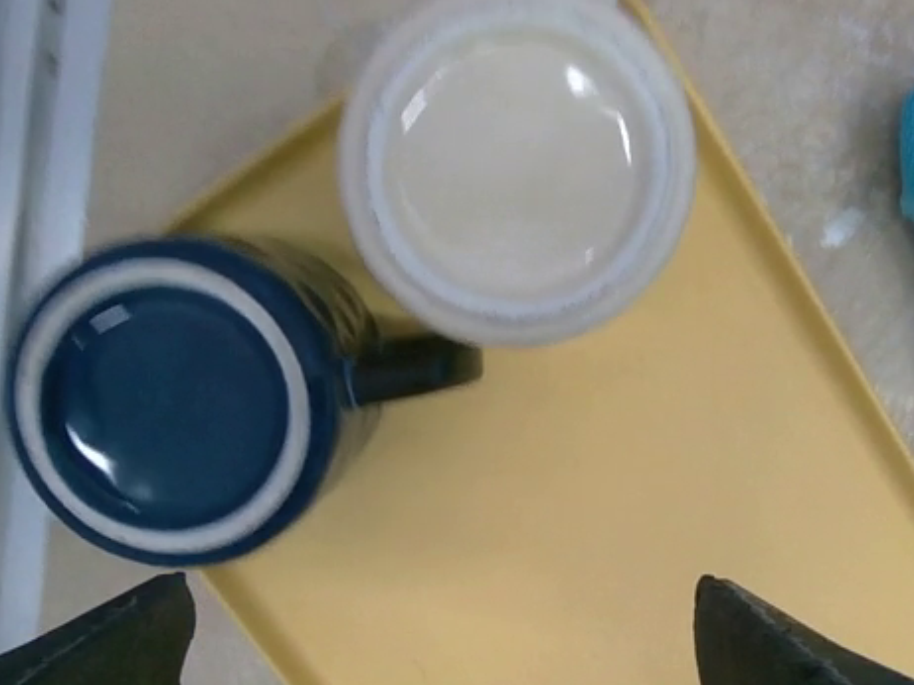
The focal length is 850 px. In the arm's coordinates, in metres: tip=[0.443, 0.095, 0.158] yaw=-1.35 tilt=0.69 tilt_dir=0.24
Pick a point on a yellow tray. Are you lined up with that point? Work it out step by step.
Yellow tray: pixel (663, 452)
Spot straight below the gripper: (467, 458)
Gap right in the image ≈ 0.067 m
Gap up in the image ≈ 0.002 m
Image right, in the arm's axes = (cos(yaw), sin(yaw)) = (cos(-1.35), sin(-1.35)) = (0.219, -0.976)
Image up, in the arm's axes = (-sin(yaw), cos(yaw)) = (0.976, 0.219)
Move = gap right · image right + gap up · image up = 0.067 · (0.219, -0.976) + 0.002 · (0.976, 0.219) = (0.017, -0.065) m
New position = tip + move = (0.443, 0.095) + (0.017, -0.065) = (0.460, 0.030) m
Length of the move = √(0.017² + (-0.065)²) = 0.067 m
Lined up (within 0.02 m)? 0.067 ≥ 0.02, so no
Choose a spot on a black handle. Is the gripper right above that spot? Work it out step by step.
Black handle: pixel (420, 365)
Spot straight below the gripper: (467, 458)
Gap right in the image ≈ -0.012 m
Gap up in the image ≈ 0.034 m
Image right, in the arm's axes = (cos(yaw), sin(yaw)) = (cos(-1.35), sin(-1.35)) = (0.219, -0.976)
Image up, in the arm's axes = (-sin(yaw), cos(yaw)) = (0.976, 0.219)
Move = gap right · image right + gap up · image up = -0.012 · (0.219, -0.976) + 0.034 · (0.976, 0.219) = (0.031, 0.019) m
New position = tip + move = (0.443, 0.095) + (0.031, 0.019) = (0.474, 0.114) m
Length of the move = √(0.031² + 0.019²) = 0.036 m
Lined up (within 0.02 m)? 0.036 ≥ 0.02, so no
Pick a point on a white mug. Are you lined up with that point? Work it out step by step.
White mug: pixel (519, 131)
Spot straight below the gripper: (467, 458)
Gap right in the image ≈ 0.014 m
Gap up in the image ≈ 0.088 m
Image right, in the arm's axes = (cos(yaw), sin(yaw)) = (cos(-1.35), sin(-1.35)) = (0.219, -0.976)
Image up, in the arm's axes = (-sin(yaw), cos(yaw)) = (0.976, 0.219)
Move = gap right · image right + gap up · image up = 0.014 · (0.219, -0.976) + 0.088 · (0.976, 0.219) = (0.089, 0.006) m
New position = tip + move = (0.443, 0.095) + (0.089, 0.006) = (0.532, 0.101) m
Length of the move = √(0.089² + 0.006²) = 0.089 m
Lined up (within 0.02 m)? 0.089 ≥ 0.02, so no
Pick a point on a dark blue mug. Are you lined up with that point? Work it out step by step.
Dark blue mug: pixel (204, 365)
Spot straight below the gripper: (467, 458)
Gap right in the image ≈ -0.061 m
Gap up in the image ≈ 0.035 m
Image right, in the arm's axes = (cos(yaw), sin(yaw)) = (cos(-1.35), sin(-1.35)) = (0.219, -0.976)
Image up, in the arm's axes = (-sin(yaw), cos(yaw)) = (0.976, 0.219)
Move = gap right · image right + gap up · image up = -0.061 · (0.219, -0.976) + 0.035 · (0.976, 0.219) = (0.021, 0.067) m
New position = tip + move = (0.443, 0.095) + (0.021, 0.067) = (0.464, 0.162) m
Length of the move = √(0.021² + 0.067²) = 0.070 m
Lined up (within 0.02 m)? 0.070 ≥ 0.02, so no
